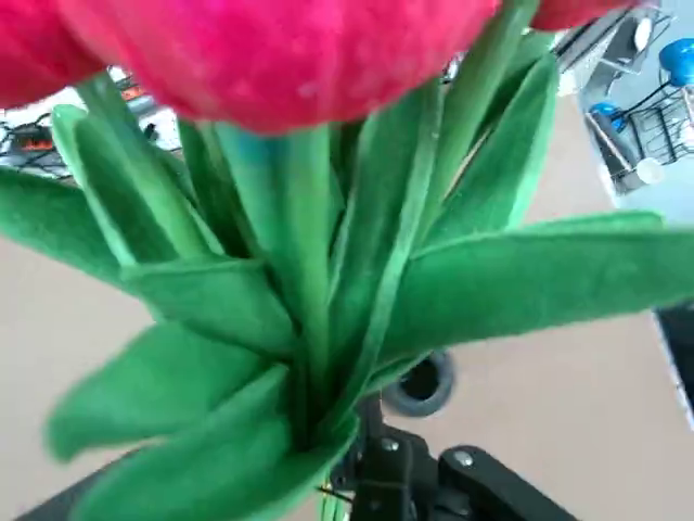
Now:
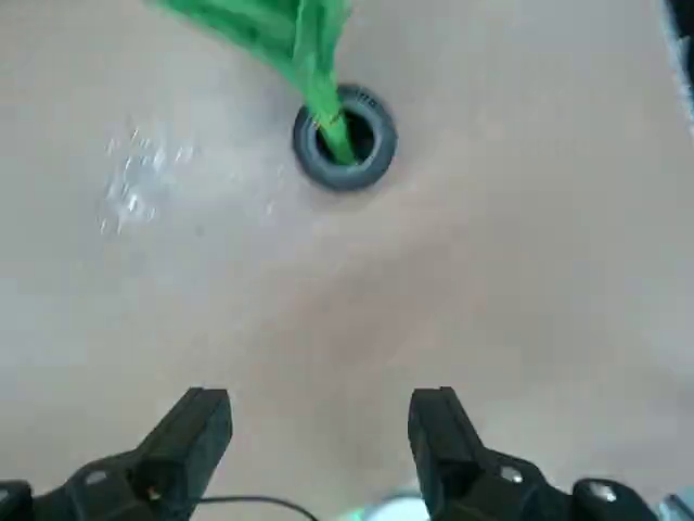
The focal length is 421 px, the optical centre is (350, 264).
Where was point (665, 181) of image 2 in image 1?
[657, 434]
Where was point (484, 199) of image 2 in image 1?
[500, 420]
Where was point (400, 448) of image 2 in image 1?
out of view
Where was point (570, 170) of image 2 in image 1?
[575, 409]
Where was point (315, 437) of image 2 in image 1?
out of view
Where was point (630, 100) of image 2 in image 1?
[625, 359]
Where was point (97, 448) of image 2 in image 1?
out of view
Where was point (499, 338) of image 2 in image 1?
out of view
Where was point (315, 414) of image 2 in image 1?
out of view
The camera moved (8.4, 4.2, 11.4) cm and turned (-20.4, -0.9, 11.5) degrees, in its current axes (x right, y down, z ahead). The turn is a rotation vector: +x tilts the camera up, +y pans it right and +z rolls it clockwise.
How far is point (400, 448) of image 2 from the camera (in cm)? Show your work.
Same point in image 1: out of view, so can't triangulate
Depth by eye ≈ 66.0 cm
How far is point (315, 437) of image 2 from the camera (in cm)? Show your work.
Same point in image 1: out of view, so can't triangulate
Depth by eye ≈ 64.2 cm
